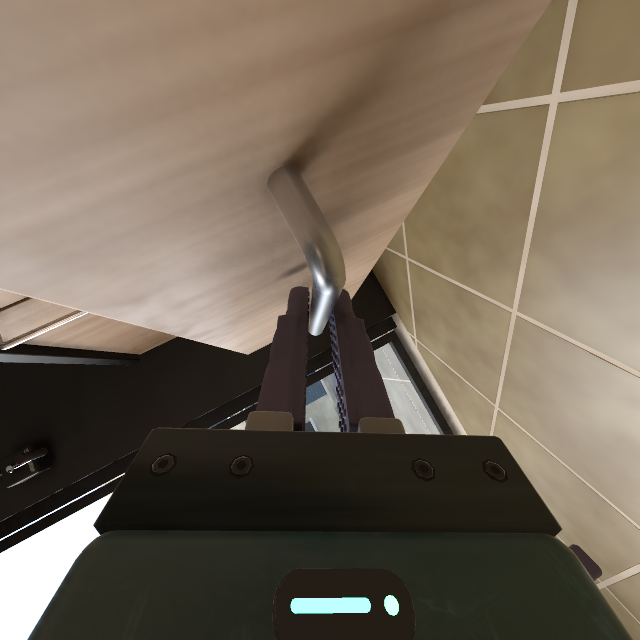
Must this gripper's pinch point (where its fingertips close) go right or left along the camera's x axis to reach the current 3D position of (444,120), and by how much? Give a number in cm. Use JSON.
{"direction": "right", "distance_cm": 5.0}

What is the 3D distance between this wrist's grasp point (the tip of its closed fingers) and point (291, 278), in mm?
34

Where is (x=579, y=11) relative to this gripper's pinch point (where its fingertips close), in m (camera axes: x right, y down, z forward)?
(0.260, -0.296, 0.102)

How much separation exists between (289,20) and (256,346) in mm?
355

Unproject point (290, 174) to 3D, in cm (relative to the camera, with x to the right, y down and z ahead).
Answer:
(-0.9, -4.7, 8.6)

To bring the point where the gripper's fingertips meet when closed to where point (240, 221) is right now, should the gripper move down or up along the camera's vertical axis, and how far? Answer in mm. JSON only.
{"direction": "up", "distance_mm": 25}

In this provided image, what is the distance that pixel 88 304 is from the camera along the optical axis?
10.4 cm

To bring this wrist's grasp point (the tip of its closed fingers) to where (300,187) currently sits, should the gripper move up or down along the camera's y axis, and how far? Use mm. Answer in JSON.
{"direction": "up", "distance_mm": 30}

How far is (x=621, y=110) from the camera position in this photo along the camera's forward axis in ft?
0.900

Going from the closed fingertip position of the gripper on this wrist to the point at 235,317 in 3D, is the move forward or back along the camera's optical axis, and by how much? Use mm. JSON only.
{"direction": "forward", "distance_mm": 42}

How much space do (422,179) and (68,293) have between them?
6.53 inches

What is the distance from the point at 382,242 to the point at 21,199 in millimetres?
200

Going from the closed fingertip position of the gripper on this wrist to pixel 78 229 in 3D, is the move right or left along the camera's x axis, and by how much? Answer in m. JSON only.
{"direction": "left", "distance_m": 0.064}

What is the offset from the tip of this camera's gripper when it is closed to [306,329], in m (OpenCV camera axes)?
(-0.005, 0.017, -0.047)

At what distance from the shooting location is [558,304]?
429mm

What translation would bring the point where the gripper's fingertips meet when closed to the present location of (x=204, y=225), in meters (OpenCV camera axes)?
(-0.040, -0.021, -0.073)

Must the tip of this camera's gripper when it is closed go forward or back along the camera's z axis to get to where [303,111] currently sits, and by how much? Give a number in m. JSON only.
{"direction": "back", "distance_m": 0.096}

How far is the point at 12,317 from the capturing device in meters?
0.437

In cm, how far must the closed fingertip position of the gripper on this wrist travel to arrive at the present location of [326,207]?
5.9

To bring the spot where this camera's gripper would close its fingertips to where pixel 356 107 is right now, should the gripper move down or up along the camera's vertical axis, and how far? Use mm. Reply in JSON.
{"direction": "up", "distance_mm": 50}
